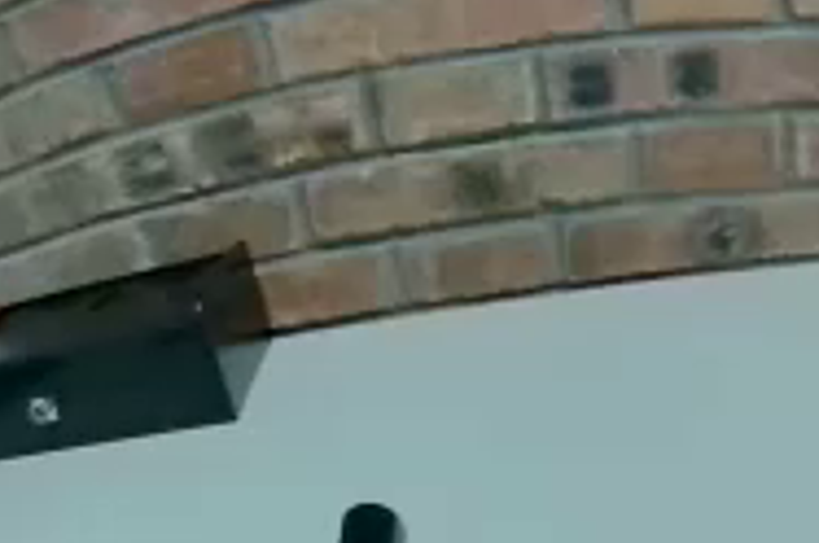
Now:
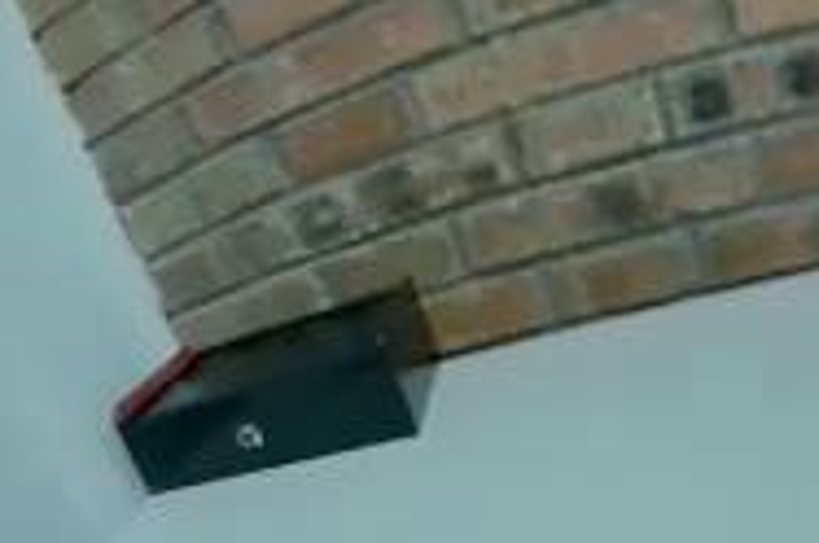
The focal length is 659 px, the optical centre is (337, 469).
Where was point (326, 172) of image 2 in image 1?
[161, 114]
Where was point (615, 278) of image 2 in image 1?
[469, 263]
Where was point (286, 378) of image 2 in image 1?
[96, 344]
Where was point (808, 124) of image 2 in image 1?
[692, 124]
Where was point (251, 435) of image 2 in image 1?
[45, 411]
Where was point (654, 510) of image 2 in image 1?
[497, 531]
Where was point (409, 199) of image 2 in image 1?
[250, 153]
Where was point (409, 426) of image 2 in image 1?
[226, 411]
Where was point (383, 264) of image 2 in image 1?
[215, 224]
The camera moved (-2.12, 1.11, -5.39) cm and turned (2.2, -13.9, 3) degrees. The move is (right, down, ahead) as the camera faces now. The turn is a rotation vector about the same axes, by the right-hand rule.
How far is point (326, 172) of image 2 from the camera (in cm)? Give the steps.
Same point in image 1: (161, 114)
Lens distortion: too large to triangulate
Depth by eye ≈ 52.6 cm
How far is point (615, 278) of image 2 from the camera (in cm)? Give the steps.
Same point in image 1: (469, 263)
Lens distortion: too large to triangulate
Depth by eye ≈ 50.5 cm
